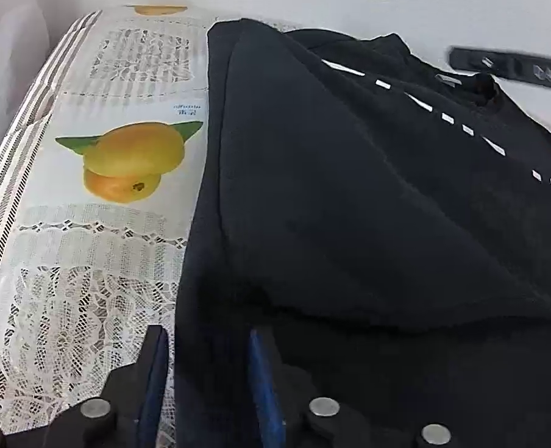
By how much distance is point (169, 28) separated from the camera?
303mm

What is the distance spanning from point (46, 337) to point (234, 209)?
9.8 cm

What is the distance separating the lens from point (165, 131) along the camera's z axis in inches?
8.17

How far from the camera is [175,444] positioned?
12.0cm

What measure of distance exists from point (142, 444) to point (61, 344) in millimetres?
84

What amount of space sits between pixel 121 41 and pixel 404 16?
1.104ft

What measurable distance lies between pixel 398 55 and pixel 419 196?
0.816 feet

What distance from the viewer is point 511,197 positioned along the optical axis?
0.276m

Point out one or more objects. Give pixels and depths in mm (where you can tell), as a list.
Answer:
- mango-print lace tablecloth [92,269]
- black shirt [384,245]: 177 mm

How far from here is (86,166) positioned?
181 millimetres

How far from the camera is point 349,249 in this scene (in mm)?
169

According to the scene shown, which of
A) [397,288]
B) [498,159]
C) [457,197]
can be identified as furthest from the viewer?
[498,159]

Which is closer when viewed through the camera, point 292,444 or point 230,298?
point 292,444

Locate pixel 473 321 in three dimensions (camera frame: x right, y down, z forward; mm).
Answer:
(110, 50, 179)

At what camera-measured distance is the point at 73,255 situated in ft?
0.496

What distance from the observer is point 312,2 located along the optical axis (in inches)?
14.77

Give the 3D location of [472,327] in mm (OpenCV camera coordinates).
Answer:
(109, 53, 178)

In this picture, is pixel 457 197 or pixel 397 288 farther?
pixel 457 197
